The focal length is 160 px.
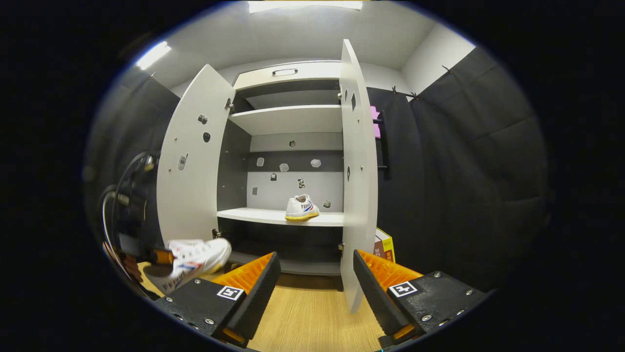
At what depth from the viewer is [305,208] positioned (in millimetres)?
494

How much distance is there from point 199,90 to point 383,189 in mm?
1076

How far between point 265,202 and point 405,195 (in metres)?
0.86

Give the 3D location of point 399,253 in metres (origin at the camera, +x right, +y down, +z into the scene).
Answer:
(0.581, 0.563, 0.815)

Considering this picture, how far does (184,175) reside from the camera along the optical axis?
1.116ft

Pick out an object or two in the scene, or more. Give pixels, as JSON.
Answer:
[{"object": "floor", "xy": [312, 317]}]

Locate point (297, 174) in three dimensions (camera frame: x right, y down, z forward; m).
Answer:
(-0.082, -0.032, 0.807)

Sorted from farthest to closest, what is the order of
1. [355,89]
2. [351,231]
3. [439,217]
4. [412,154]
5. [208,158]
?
[412,154], [439,217], [208,158], [351,231], [355,89]

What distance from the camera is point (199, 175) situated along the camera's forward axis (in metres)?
0.41

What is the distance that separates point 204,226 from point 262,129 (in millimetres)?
597

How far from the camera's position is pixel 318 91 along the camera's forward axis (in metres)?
0.65

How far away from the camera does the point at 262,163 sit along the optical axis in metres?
0.82

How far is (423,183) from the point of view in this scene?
0.86m

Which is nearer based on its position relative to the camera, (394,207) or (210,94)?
(210,94)

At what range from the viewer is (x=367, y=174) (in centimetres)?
22.3

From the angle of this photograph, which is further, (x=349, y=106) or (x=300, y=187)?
(x=300, y=187)

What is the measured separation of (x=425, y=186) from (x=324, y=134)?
2.588ft

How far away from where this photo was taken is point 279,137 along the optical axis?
2.713 feet
